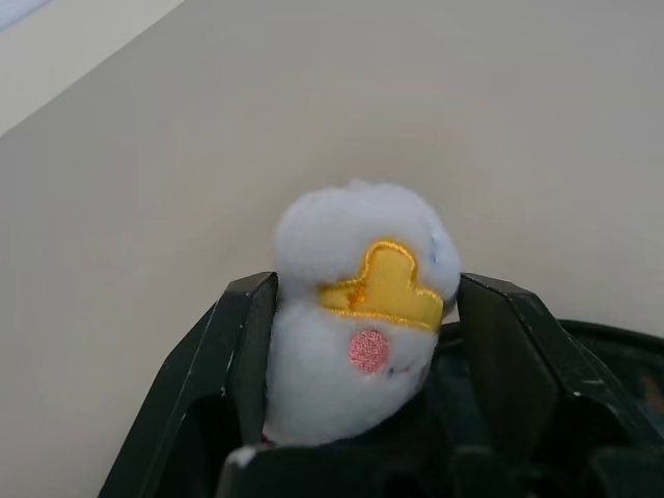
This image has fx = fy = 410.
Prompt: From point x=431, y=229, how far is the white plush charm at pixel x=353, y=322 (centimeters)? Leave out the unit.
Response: 2.8

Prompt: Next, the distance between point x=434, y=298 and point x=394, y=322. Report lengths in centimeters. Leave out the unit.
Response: 1.1

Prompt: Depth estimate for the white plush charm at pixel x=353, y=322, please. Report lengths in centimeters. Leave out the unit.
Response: 8.4

